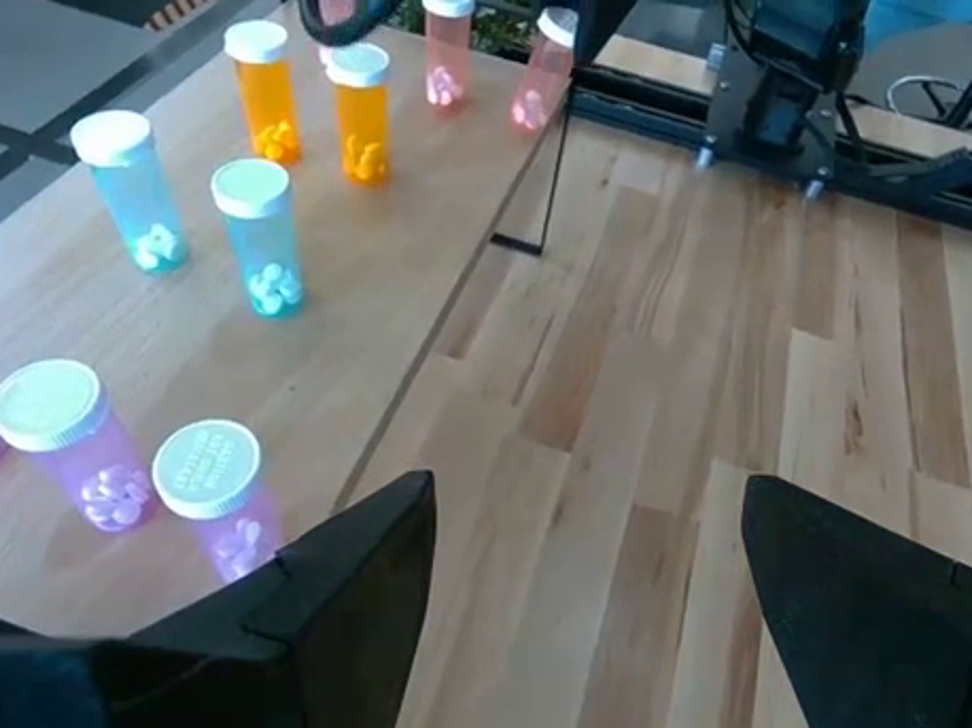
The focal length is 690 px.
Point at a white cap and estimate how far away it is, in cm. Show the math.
Location: (251, 181)
Edge pixels: (211, 188), (289, 188)
Apparent span = 289 - 211 = 78 px
True span: about 2.8 cm
Distance from the camera = focal length * true span / apparent span = 690 * 2.8 / 78 = 24.8 cm
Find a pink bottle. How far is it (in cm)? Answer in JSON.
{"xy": [54, 417], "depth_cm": 18.1}
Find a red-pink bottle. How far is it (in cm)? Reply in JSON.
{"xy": [544, 83], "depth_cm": 38.4}
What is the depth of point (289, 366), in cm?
27.5
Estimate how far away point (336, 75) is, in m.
0.304
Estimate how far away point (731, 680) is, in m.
0.372
